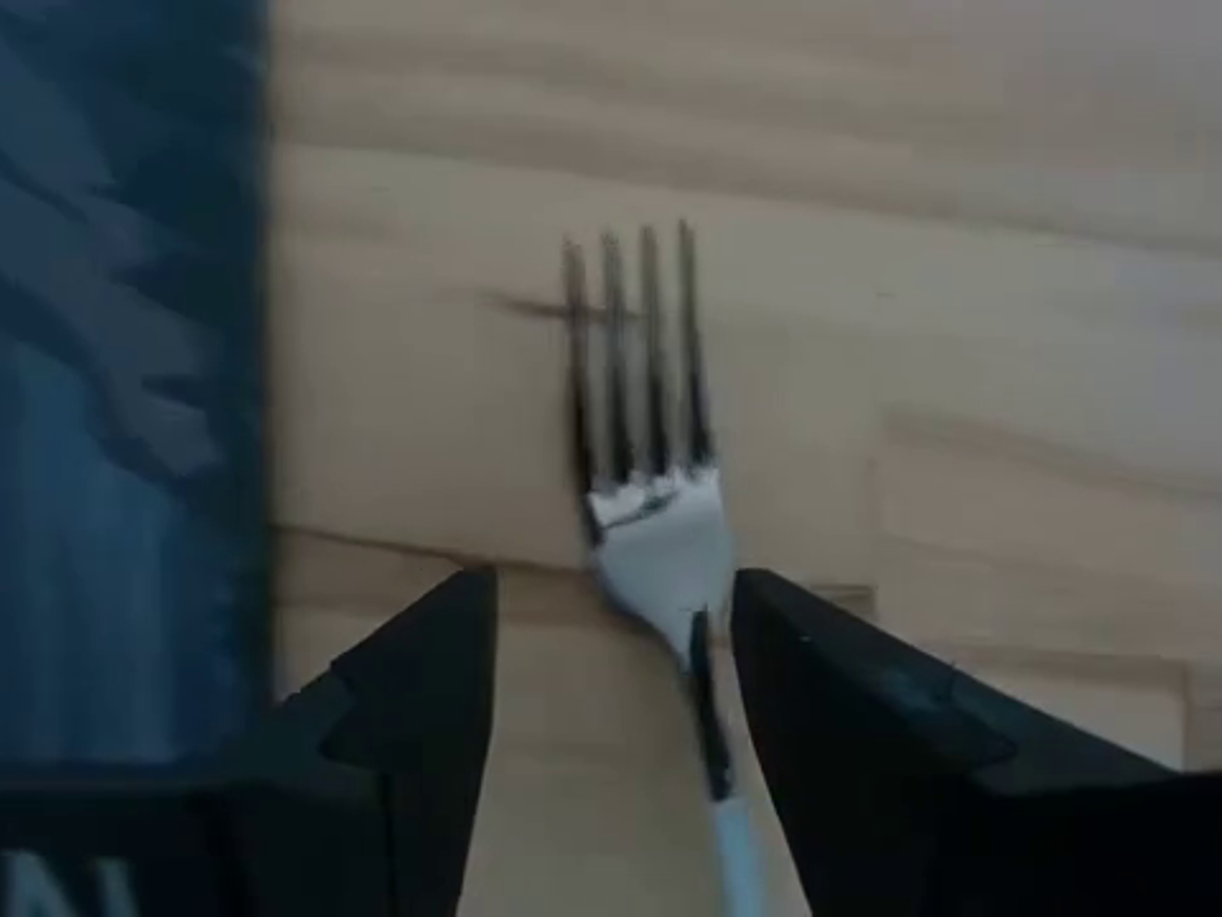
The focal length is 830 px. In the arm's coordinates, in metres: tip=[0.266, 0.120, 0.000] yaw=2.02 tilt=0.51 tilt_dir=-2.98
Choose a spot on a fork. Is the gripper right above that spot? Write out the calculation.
Fork: pixel (653, 485)
Going straight down, the gripper lands at: (617, 608)
Gap right in the picture ≈ 0.005 m
Gap up in the picture ≈ 0.018 m
Picture right, in the arm's axes = (cos(yaw), sin(yaw)) = (cos(2.02), sin(2.02)) = (-0.434, 0.901)
Picture up, in the arm's axes = (-sin(yaw), cos(yaw)) = (-0.901, -0.434)
Move = gap right × picture right + gap up × picture up = 0.005 × (-0.434, 0.901) + 0.018 × (-0.901, -0.434) = (-0.018, -0.003) m
Goal = tip + move = (0.266, 0.120) + (-0.018, -0.003) = (0.248, 0.117) m
Distance to move = √((-0.018)² + (-0.003)²) = 0.018 m
Lined up (within 0.02 m)? 0.018 < 0.02, so yes
